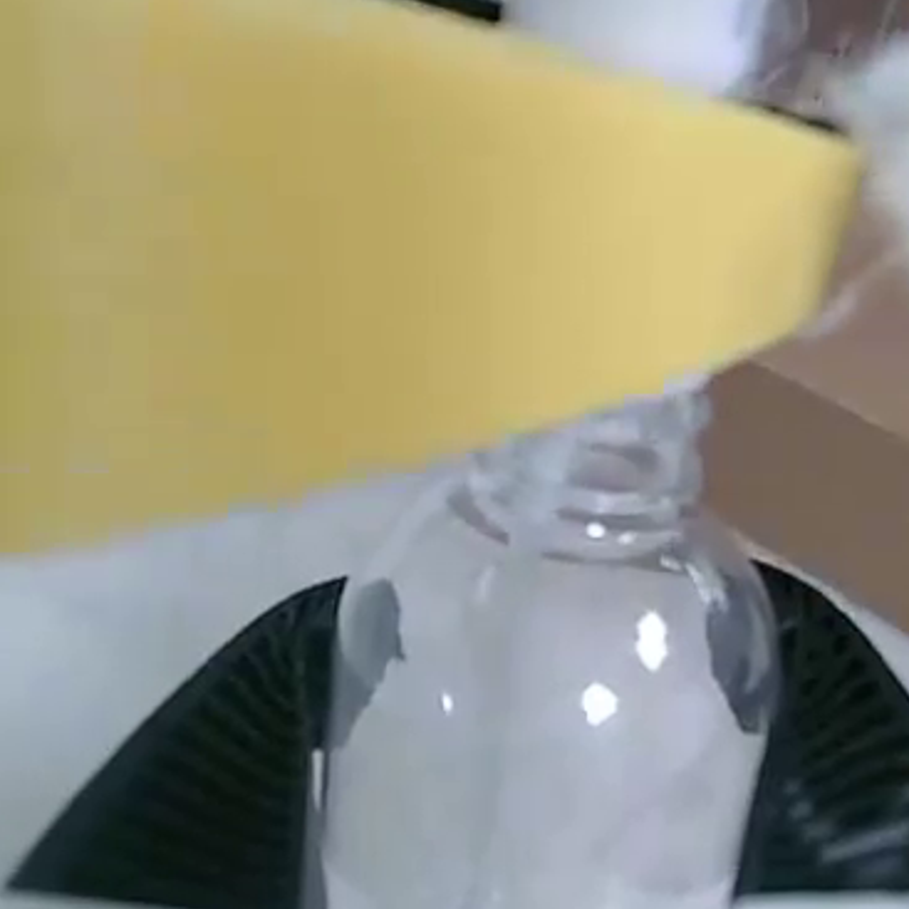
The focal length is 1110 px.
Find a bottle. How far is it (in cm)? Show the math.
Pixel: (558, 642)
Opposite edges: (333, 709), (771, 709)
Span in pixels = 771 − 333 = 438 px
Actual span ≈ 4.3 cm
Distance from the camera = focal length × actual span / span in pixels = 1110 × 4.3 / 438 = 10.9 cm
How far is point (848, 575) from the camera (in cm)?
21.1
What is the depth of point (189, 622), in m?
0.210
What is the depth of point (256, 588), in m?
0.215
